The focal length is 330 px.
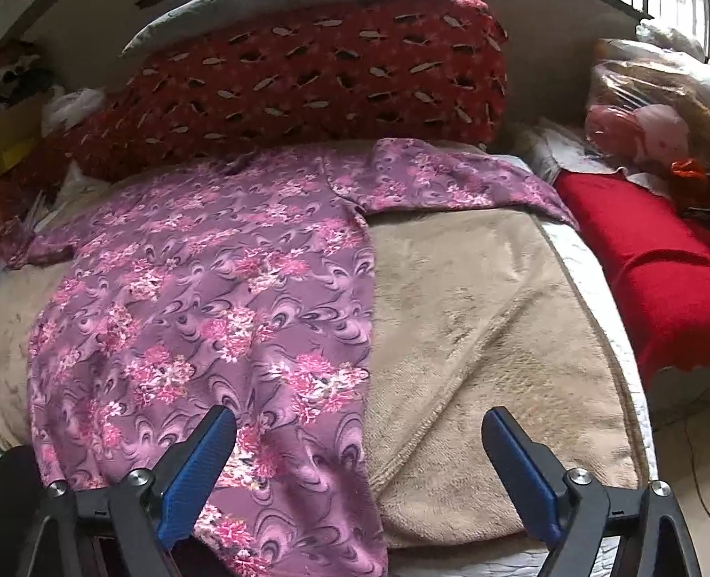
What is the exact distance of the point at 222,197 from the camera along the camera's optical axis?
414 mm

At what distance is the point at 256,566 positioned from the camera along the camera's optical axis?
120 mm

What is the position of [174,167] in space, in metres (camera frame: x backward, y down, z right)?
(-0.546, -0.243, -0.350)

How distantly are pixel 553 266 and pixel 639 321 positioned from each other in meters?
0.216

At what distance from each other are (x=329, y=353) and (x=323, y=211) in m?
0.192

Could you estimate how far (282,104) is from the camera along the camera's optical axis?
561mm

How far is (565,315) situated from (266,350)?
245mm

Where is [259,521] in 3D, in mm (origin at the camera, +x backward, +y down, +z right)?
(-146, 130, -55)

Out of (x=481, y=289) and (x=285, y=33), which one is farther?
(x=285, y=33)

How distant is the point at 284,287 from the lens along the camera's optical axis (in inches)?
10.91

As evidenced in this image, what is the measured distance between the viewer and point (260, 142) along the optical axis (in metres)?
0.617

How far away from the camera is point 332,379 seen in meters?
0.214

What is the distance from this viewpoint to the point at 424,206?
0.363 m

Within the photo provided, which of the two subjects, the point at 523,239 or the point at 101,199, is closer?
the point at 523,239

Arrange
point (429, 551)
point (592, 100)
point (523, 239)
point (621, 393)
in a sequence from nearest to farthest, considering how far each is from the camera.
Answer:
1. point (429, 551)
2. point (621, 393)
3. point (523, 239)
4. point (592, 100)

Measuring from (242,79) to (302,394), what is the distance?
603 mm

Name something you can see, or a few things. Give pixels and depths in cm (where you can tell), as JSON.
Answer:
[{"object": "red cushion", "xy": [671, 271]}, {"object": "blanket", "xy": [478, 336], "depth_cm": 24.0}]

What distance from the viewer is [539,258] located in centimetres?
29.5
